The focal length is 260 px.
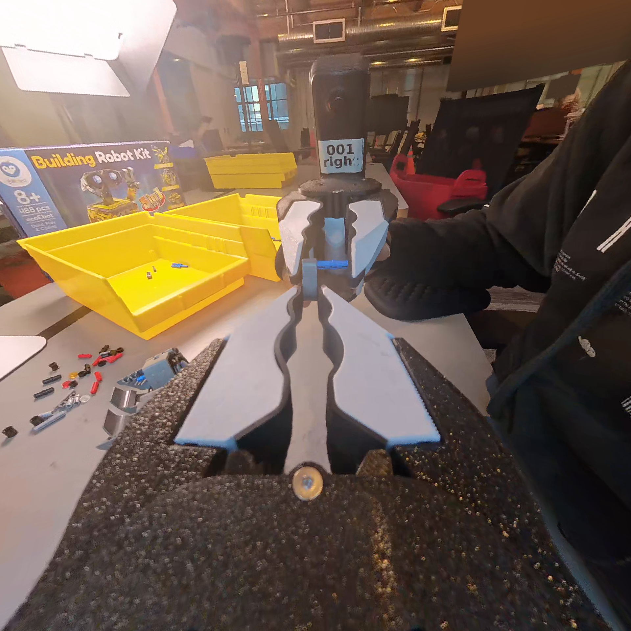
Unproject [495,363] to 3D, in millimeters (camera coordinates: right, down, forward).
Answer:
(199, 53, 293)

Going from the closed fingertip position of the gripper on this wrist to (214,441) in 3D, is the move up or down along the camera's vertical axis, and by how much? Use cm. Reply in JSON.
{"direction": "down", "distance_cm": 4.5}

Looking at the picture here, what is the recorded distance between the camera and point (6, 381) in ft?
1.016

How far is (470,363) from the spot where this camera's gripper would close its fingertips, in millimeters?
245

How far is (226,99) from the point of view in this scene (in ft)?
13.557

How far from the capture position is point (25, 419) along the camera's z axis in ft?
0.870

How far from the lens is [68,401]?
10.98 inches

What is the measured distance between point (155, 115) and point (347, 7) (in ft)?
19.592

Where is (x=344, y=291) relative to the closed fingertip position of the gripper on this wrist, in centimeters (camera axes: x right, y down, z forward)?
(2.8, -0.9, 10.2)

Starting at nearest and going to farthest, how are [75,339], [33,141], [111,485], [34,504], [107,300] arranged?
[111,485], [34,504], [107,300], [75,339], [33,141]

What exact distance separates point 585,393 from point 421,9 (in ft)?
22.032

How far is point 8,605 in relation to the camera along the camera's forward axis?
0.518 ft

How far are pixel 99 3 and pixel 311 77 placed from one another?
56.5 centimetres

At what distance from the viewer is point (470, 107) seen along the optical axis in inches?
43.57

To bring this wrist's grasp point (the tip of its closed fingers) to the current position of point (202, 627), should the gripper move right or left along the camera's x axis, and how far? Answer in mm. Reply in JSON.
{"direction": "left", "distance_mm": 16}

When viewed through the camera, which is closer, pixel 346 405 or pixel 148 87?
pixel 346 405

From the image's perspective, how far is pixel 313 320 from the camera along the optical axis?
1.271 feet

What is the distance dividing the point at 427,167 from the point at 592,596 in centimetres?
146.6

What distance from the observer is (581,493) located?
0.159 metres

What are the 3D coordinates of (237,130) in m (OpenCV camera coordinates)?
(-1.294, -3.077, 4.406)

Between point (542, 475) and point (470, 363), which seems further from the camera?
point (470, 363)

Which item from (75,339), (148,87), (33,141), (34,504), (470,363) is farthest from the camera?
(148,87)

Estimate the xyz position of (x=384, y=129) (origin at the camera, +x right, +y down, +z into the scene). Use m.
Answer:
(1.062, -2.885, 4.102)

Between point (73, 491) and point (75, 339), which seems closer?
point (73, 491)

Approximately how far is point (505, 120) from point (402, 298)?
3.638 feet

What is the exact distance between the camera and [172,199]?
65.2cm
